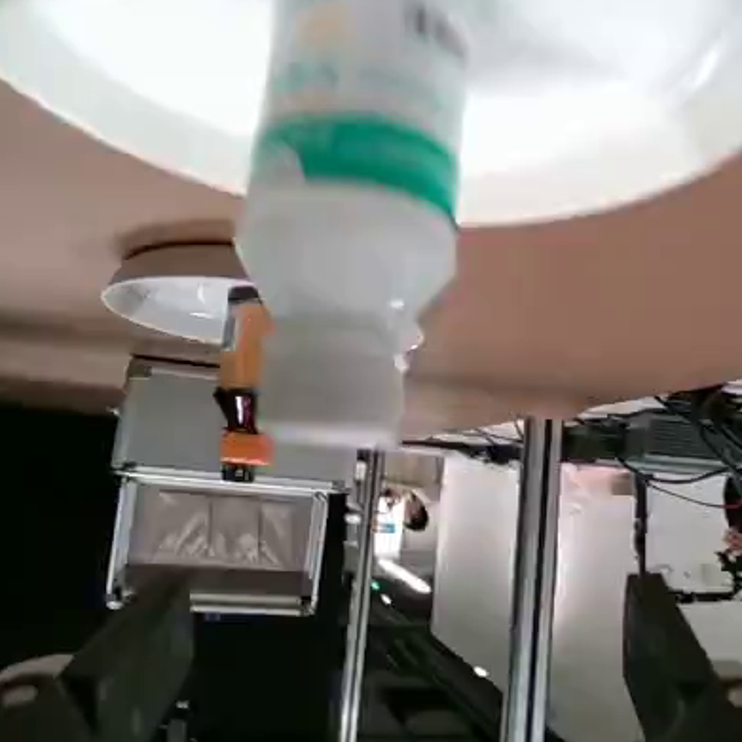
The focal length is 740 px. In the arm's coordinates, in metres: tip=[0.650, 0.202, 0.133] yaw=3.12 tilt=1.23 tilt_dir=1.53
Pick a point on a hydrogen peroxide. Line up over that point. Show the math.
Hydrogen peroxide: at (350, 185)
Going straight down, the gripper lands at: (445, 44)
Error right in the image ≈ -0.013 m
Error up in the image ≈ 0.040 m (measured parallel to the ground, though from here the point appears below the landing spot)
Image right, in the arm's axes = (cos(yaw), sin(yaw)) = (cos(3.12), sin(3.12)) = (-1.000, 0.022)
Image up, in the arm's axes = (-sin(yaw), cos(yaw)) = (-0.022, -1.000)
Move = error right * image right + error up * image up = -0.013 * (-1.000, 0.022) + 0.040 * (-0.022, -1.000) = (0.012, -0.040) m
New position = tip + move = (0.650, 0.202) + (0.012, -0.040) = (0.662, 0.162) m
Distance to move = sqrt(0.012^2 + (-0.040)^2) = 0.042 m
Lined up to begin with (within 0.02 m)? 0.042 >= 0.02, so no
